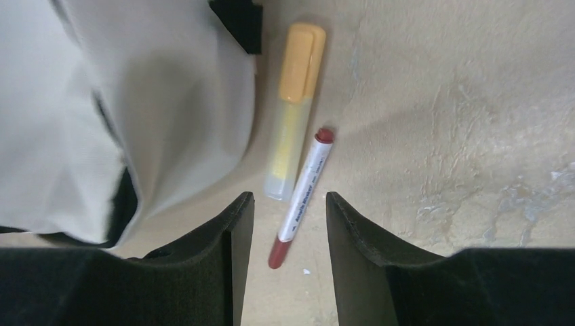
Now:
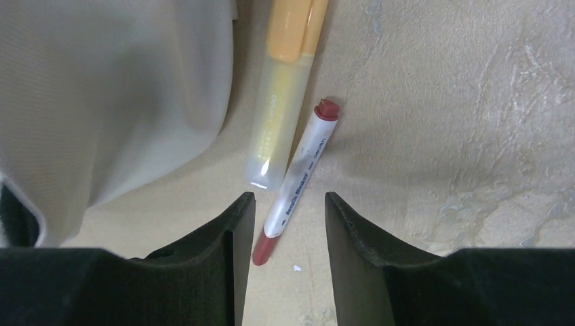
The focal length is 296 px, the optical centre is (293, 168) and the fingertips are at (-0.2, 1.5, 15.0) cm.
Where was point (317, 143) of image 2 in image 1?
[318, 161]
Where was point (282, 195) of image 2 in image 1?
[292, 205]
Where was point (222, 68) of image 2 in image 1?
[247, 109]
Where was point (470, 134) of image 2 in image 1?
[431, 149]
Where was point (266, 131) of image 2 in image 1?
[279, 153]
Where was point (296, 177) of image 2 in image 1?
[302, 189]
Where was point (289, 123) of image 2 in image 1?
[296, 146]
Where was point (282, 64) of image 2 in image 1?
[290, 104]
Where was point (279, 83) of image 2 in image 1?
[288, 117]
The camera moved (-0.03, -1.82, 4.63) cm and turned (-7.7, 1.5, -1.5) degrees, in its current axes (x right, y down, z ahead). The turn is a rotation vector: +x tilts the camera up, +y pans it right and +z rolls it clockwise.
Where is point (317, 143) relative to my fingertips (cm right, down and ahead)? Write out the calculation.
In image 1: (318, 161)
Lens distortion: small
Corrected for the turn = (318, 161) rotated by (7.7, -1.5, 1.5) degrees = (311, 121)
Disparity in y = 121 - 143 = -22 px
Pixels from centre = 121 - 168 = -47 px
Depth = (focal length * move down - pixels from centre * move ahead) / disparity = (296 * (-1.82) - (-47) * 4.63) / (-22) = (-538.72 - (-217.61)) / (-22) = -321.11 / (-22) = 14.6 cm
Right of the camera = (x - centre x) * depth / focal length = (317 - 293) * 14.6 / 296 = 1.2 cm
Down from the camera = (y - centre y) * depth / focal length = (143 - 168) * 14.6 / 296 = -1.2 cm
From the fingertips = (right, down, depth) - fingertips = (1.2, -1.2, 14.6) - (-0.2, 1.5, 15.0) = (1.4, -2.7, -0.4) cm
Between the fingers? no
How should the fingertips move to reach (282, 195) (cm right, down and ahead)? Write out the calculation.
In image 1: (292, 205)
Lens distortion: small
Corrected for the turn = (292, 205) rotated by (7.7, -1.5, 1.5) degrees = (284, 165)
Disparity in y = 165 - 195 = -30 px
Pixels from centre = 165 - 168 = -3 px
Depth = (focal length * move down - pixels from centre * move ahead) / disparity = (296 * (-1.82) - (-3) * 4.63) / (-30) = (-538.72 - (-13.89)) / (-30) = -524.83 / (-30) = 17.5 cm
Right of the camera = (x - centre x) * depth / focal length = (282 - 293) * 17.5 / 296 = -0.7 cm
Down from the camera = (y - centre y) * depth / focal length = (195 - 168) * 17.5 / 296 = 1.6 cm
From the fingertips = (right, down, depth) - fingertips = (-0.7, 1.6, 17.5) - (-0.2, 1.5, 15.0) = (-0.5, 0.1, 2.5) cm
Between the fingers? no
